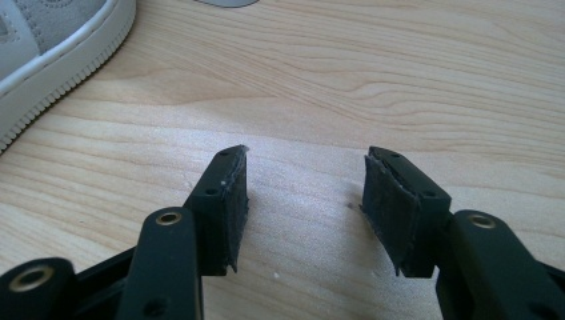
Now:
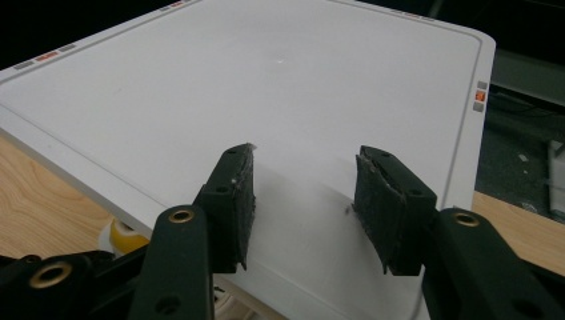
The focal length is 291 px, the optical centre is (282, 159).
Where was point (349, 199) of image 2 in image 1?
moved
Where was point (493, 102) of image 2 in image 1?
out of view
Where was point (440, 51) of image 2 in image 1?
out of view
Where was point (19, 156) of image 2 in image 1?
out of view
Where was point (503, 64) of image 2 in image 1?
out of view
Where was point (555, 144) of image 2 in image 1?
out of view
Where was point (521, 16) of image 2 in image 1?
out of view
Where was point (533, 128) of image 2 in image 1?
out of view
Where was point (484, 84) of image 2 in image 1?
out of view
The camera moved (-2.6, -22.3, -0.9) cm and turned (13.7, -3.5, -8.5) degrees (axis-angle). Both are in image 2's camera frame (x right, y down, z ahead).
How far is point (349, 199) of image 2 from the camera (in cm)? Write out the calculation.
Match in image 1: it moved, so can't triangulate
Estimated depth ≈ 10.1 cm
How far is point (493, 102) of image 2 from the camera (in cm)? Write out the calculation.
Match in image 1: out of view, so can't triangulate
Estimated depth ≈ 159.4 cm
